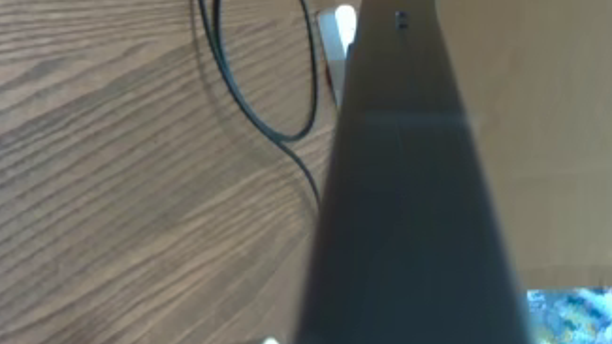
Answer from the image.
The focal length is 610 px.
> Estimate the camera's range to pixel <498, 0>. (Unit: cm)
93.2 cm
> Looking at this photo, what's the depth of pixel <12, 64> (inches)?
13.1 in
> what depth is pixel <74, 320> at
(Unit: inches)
13.9 in
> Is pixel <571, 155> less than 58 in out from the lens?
yes
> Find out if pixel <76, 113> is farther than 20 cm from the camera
yes
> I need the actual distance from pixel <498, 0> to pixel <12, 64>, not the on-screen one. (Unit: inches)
30.9 in
